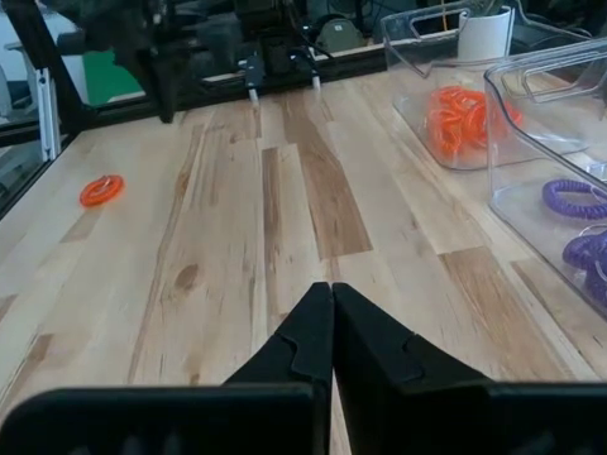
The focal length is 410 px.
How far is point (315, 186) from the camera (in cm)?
43.2
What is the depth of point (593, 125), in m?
0.400
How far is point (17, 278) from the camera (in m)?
0.388
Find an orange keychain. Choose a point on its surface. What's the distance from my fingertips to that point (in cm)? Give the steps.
Where the fingertips would meet: pixel (335, 299), depth ≈ 10.9 cm
Orange keychain: pixel (103, 190), depth ≈ 50.1 cm
Ahead = object depth − fingertip depth = 50.1 − 10.9 = 39.2 cm
Right of the fingertips ≈ -24.6 cm
Down from the fingertips ≈ -6.6 cm
Distance = √(ahead² + right² + down²) = √(39.2² + (-24.6)² + (-6.6)²) = 46.7 cm
